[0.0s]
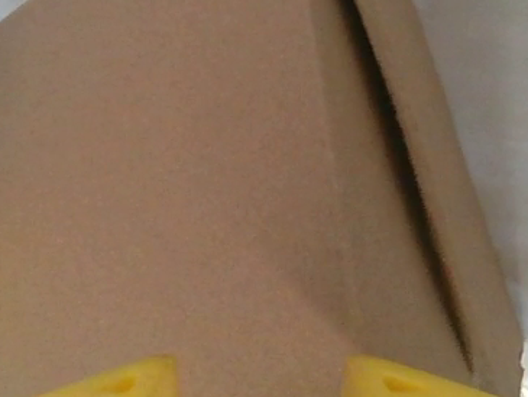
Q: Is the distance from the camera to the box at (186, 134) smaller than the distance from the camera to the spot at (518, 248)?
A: yep
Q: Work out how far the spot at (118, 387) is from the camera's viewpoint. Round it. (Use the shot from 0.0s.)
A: around 3 in
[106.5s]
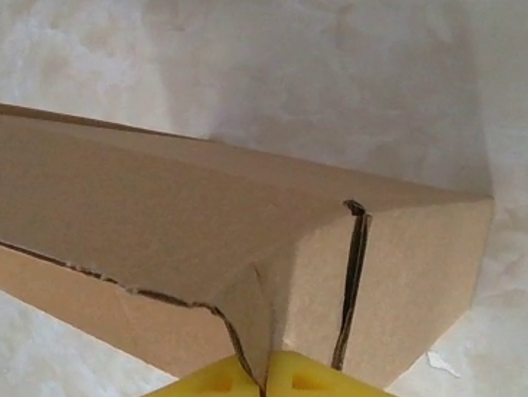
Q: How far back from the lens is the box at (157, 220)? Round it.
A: around 4 in
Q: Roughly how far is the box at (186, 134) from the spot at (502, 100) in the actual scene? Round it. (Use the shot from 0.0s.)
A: around 4 in
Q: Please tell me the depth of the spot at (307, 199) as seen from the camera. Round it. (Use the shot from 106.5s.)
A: around 5 in
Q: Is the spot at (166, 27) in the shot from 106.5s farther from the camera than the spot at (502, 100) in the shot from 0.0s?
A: yep
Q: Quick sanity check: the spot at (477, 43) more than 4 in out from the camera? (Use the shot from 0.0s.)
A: yep
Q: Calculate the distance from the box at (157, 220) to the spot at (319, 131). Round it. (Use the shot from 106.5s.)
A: around 7 in
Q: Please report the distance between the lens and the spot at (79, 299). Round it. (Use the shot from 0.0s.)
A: around 6 in
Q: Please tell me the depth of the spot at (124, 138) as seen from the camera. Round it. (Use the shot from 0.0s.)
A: around 6 in
